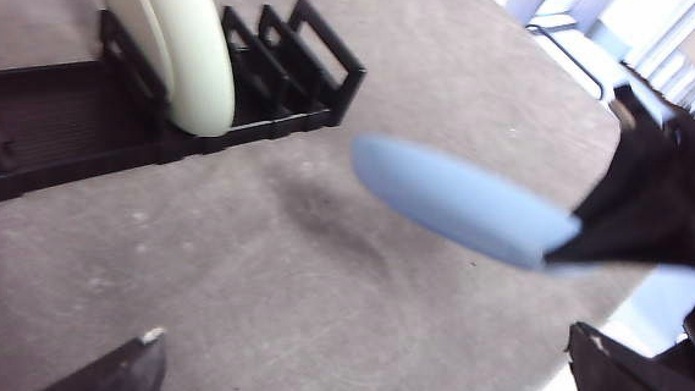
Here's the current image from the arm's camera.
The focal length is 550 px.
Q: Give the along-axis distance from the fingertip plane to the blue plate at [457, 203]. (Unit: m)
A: 0.272 metres in the pointing direction.
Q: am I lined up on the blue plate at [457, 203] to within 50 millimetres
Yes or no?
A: No
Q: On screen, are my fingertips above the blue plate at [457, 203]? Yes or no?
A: No.
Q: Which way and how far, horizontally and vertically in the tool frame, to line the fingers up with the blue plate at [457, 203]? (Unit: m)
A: It's 0.063 metres right and 0.065 metres down.
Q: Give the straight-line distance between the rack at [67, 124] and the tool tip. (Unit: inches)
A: Around 17.0 inches, I'd say.
